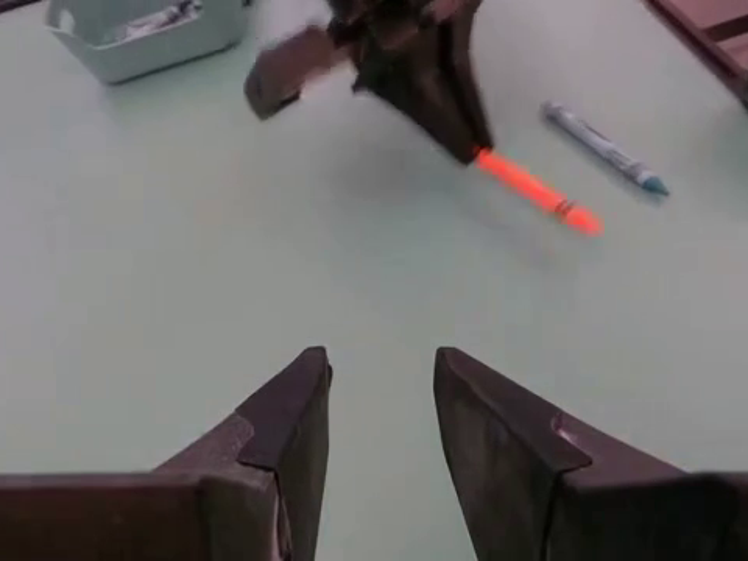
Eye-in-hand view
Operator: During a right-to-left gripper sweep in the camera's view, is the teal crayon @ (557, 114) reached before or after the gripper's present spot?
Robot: before
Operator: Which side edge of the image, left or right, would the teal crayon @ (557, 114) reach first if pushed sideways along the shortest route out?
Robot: right
